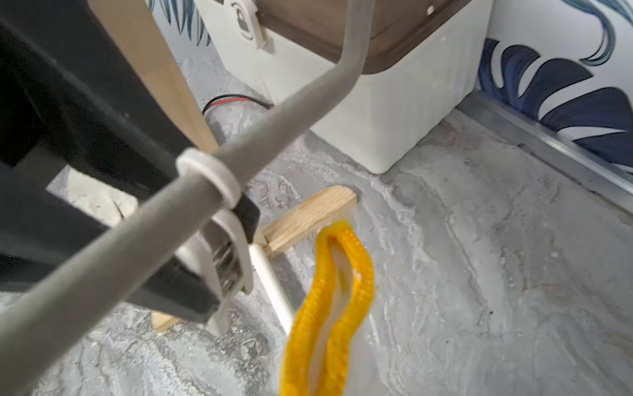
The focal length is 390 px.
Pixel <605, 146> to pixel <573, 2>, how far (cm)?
Around 13.3 centimeters, point to point.
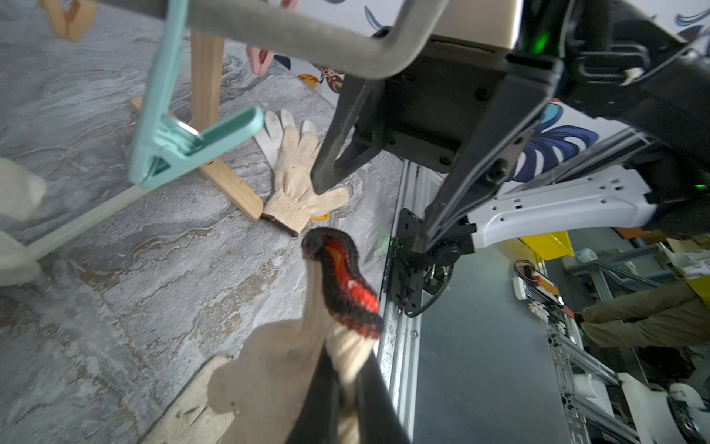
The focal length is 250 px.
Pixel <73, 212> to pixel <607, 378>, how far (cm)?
Around 109.7 centimeters, point to point.
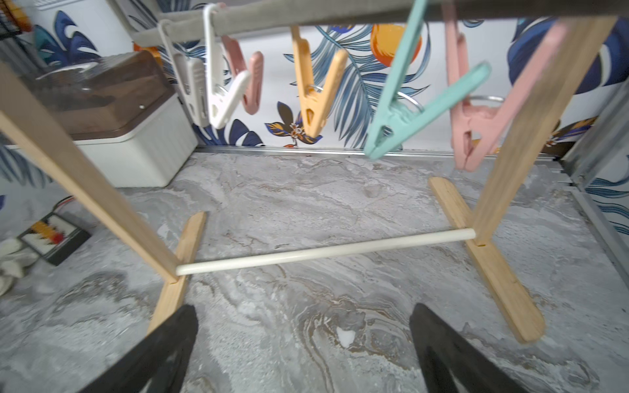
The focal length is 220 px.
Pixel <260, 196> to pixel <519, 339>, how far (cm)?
Around 39.4 centimeters, point to point.
